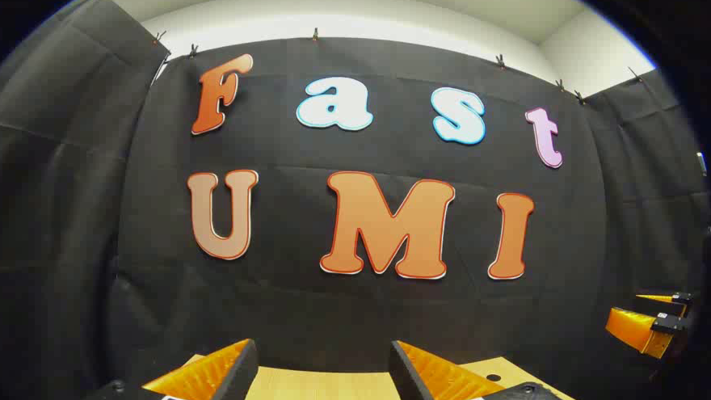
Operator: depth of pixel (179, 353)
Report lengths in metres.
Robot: About 0.630 metres
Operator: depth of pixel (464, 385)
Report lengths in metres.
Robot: About 0.080 metres
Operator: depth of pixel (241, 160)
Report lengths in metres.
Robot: About 0.795 metres
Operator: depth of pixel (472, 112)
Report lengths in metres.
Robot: About 0.872 metres
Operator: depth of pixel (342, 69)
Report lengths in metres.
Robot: About 0.903 metres
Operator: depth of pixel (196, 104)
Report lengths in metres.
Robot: About 0.823 metres
